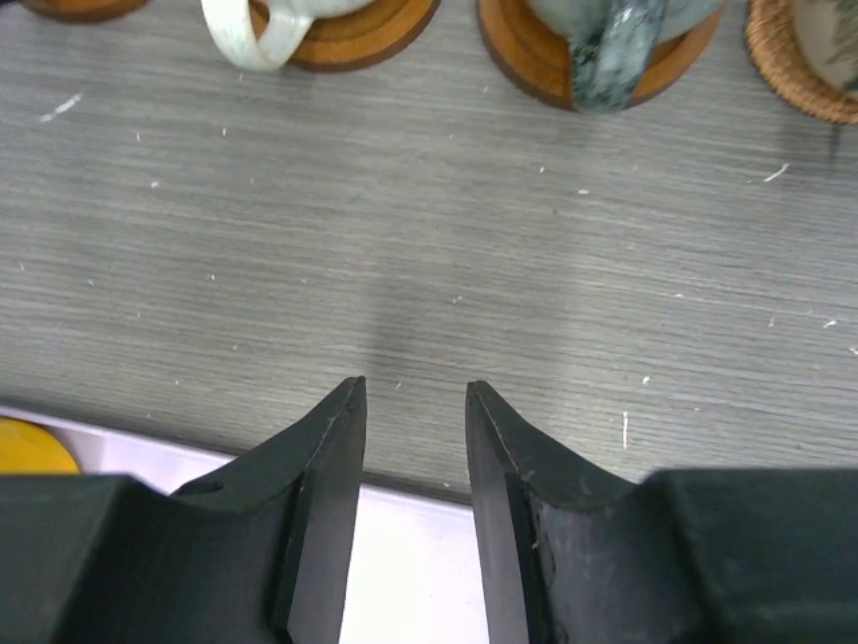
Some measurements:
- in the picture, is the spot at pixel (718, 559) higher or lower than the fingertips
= lower
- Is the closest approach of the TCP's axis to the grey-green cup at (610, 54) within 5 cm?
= no
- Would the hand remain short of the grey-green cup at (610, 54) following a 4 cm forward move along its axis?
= yes
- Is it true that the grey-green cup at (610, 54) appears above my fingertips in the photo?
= yes
